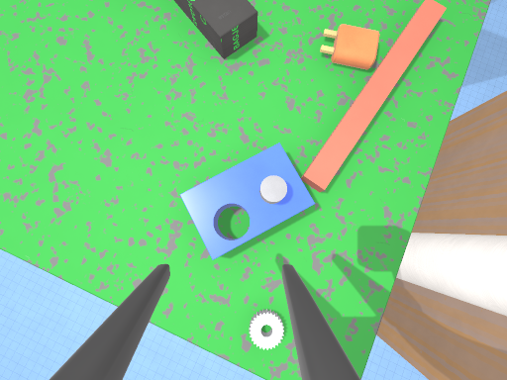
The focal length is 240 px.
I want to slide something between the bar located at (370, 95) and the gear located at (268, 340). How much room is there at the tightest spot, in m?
0.135
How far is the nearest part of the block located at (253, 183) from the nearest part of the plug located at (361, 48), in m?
0.129
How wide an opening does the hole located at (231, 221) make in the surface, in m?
0.035
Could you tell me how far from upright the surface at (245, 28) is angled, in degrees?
0
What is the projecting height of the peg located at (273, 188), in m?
0.018
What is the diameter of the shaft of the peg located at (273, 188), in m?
0.025
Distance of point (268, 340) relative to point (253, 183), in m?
0.155
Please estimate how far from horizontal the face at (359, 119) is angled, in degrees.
0
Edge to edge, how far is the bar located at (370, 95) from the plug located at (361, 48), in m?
0.007
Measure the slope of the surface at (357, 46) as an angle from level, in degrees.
0
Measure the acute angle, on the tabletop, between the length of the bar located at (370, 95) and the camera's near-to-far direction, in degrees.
31
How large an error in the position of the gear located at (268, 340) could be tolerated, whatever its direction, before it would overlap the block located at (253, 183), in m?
0.069
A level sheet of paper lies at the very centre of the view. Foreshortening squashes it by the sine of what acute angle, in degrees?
81
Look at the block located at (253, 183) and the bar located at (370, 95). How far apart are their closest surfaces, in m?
0.008
